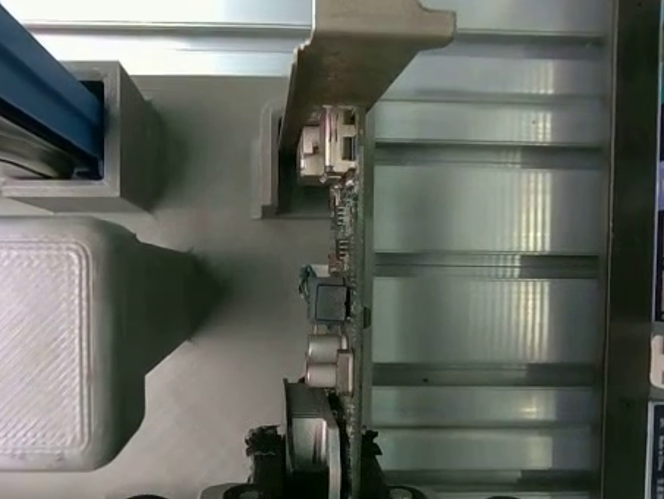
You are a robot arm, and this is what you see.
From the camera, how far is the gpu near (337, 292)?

Approx. 0.131m

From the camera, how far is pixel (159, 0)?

Approx. 0.206m

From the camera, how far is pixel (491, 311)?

Approx. 0.214m

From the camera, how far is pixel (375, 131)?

Approx. 0.212m

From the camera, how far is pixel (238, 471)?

Approx. 0.197m

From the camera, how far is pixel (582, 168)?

Approx. 0.217m

